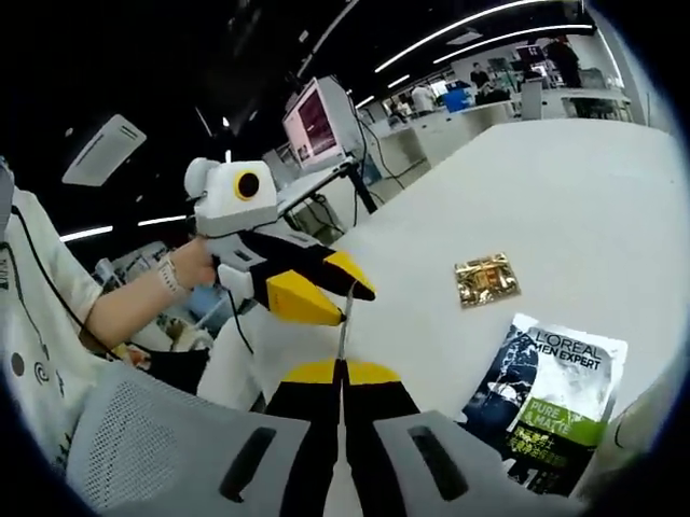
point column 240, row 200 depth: 7.2 inches
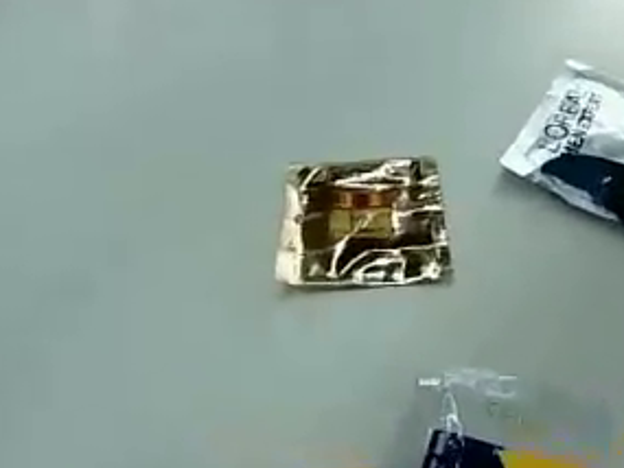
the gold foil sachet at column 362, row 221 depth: 7.0 inches
